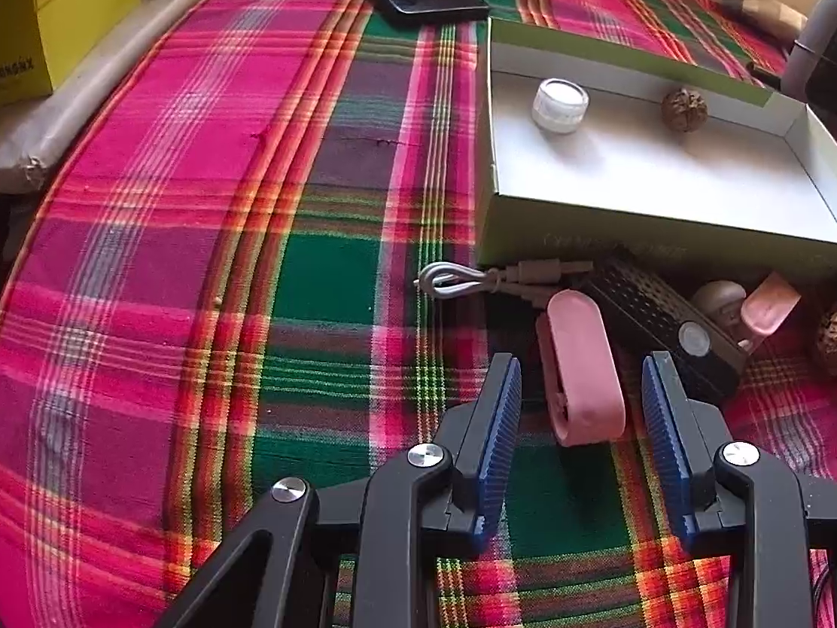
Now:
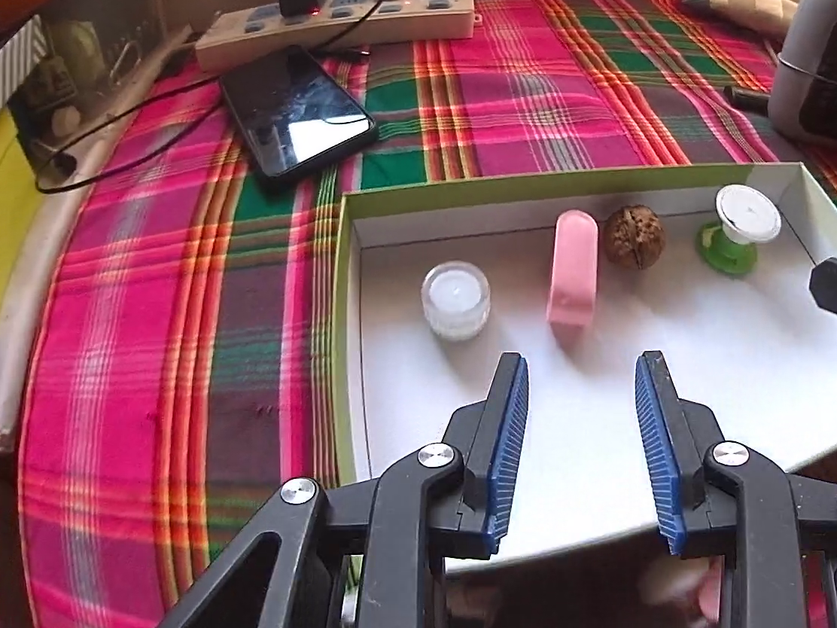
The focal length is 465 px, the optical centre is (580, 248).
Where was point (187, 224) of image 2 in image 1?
[315, 29]
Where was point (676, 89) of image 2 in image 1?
[711, 53]
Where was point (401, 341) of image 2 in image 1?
[512, 123]
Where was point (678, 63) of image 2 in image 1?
[713, 40]
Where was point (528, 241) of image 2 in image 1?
[606, 97]
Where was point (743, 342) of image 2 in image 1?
[757, 198]
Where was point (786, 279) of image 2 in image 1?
[788, 177]
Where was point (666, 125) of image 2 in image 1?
hidden
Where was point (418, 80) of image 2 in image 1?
out of view
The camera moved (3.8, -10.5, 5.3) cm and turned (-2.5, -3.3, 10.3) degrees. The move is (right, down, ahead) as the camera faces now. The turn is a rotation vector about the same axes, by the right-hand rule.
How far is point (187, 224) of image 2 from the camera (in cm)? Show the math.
Match in image 1: (315, 29)
Lens distortion: too large to triangulate
Depth by eye: about 18.6 cm
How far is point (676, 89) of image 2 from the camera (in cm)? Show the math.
Match in image 1: (711, 53)
Lens distortion: too large to triangulate
Depth by eye: about 34.2 cm
